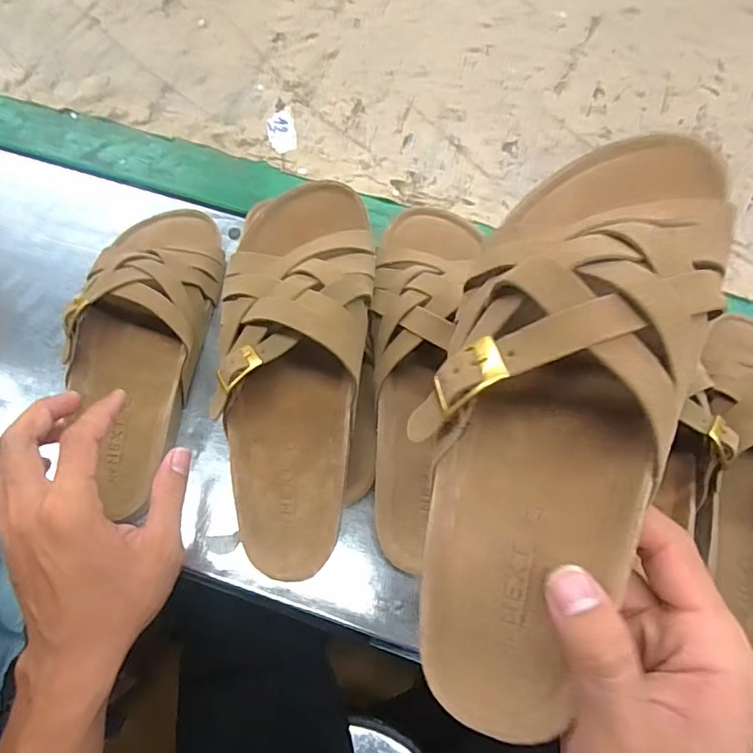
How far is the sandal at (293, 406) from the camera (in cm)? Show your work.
Edges: (308, 181), (267, 578)
Real size ≈ 26.3 cm
Apparent size = sqrt((308 - 267)^2 + (578 - 181)^2) = 399 px
Focal length ≈ 520 px
Distance = focal length * real size / apparent size = 520 * 26.3 / 399 = 34.3 cm
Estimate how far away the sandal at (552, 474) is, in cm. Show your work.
Edges: (678, 133), (471, 731)
Real size ≈ 26.7 cm
Apparent size = sqrt((678 - 471)^2 + (731 - 133)^2) = 633 px
Distance = focal length * real size / apparent size = 520 * 26.7 / 633 = 21.9 cm
